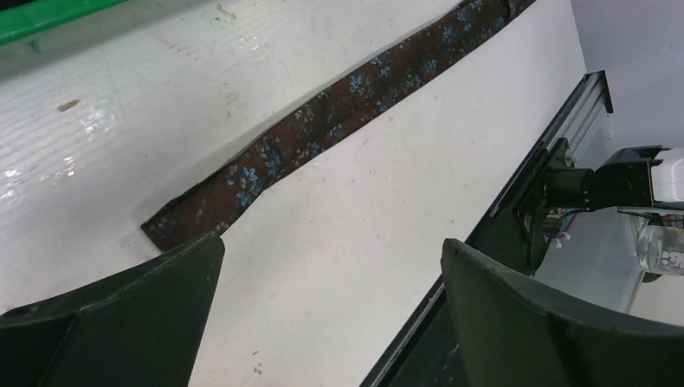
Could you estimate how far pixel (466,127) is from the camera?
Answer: about 18.6 in
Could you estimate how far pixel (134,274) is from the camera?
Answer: about 3.9 in
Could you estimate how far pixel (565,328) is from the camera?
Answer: about 2.6 in
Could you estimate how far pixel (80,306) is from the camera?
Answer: about 3.0 in
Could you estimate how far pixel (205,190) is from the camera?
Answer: about 10.0 in
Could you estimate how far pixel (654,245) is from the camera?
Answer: about 36.1 in
